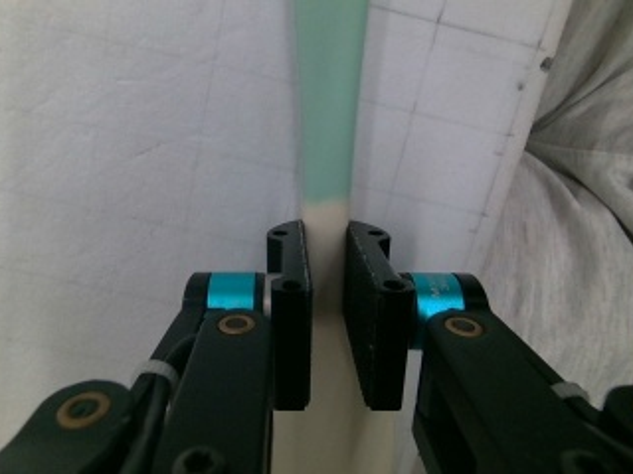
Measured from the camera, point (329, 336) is 9.7 cm away.
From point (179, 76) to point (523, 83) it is 7.9 cm.
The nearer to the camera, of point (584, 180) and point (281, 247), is point (281, 247).
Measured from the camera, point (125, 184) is 10.0 cm away.
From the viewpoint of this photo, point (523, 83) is 10.2 cm away.
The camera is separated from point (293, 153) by 10.0 cm.
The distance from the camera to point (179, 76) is 9.6 cm.
